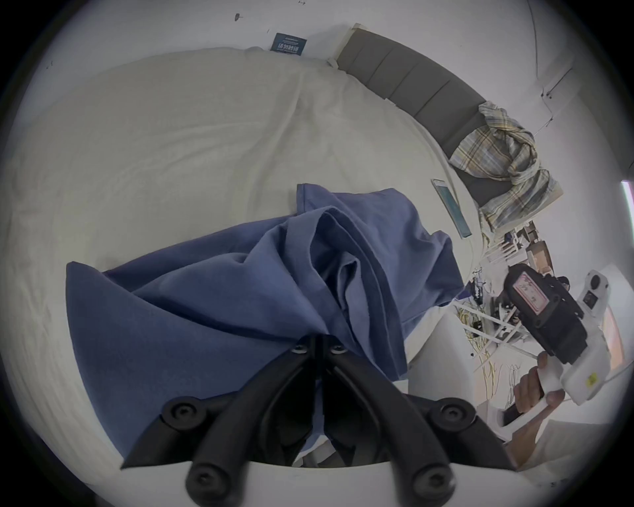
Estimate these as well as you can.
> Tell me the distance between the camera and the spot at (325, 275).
6 inches
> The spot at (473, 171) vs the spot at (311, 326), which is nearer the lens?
The spot at (311, 326)
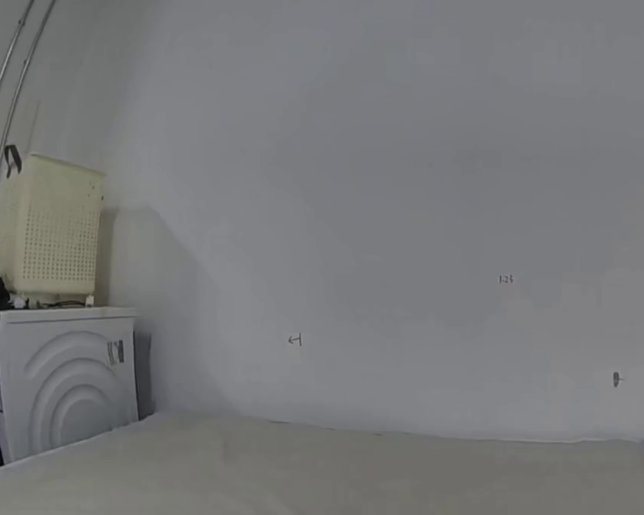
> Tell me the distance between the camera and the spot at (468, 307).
47 inches
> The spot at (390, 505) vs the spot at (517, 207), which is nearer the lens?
The spot at (390, 505)
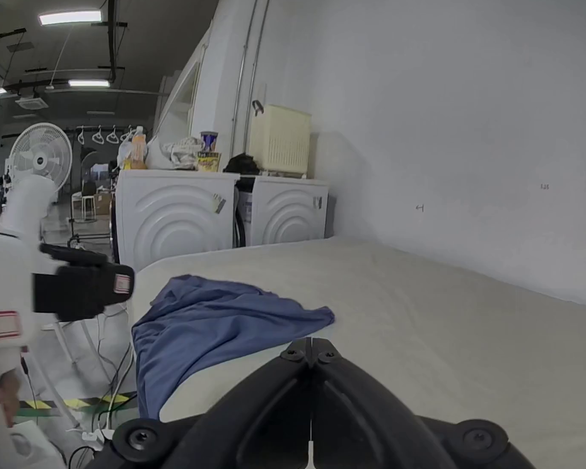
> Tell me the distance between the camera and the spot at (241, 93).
76 inches
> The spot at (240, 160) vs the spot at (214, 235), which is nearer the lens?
The spot at (214, 235)
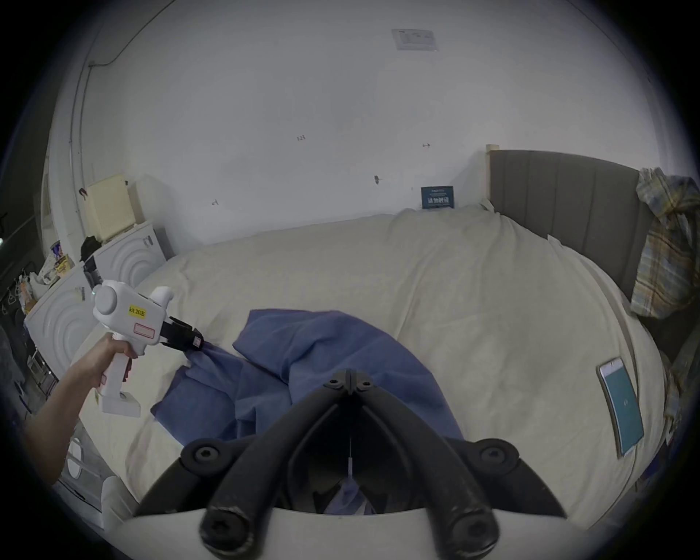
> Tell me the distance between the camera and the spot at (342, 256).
24 inches
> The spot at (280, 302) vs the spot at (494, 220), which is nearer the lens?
The spot at (280, 302)
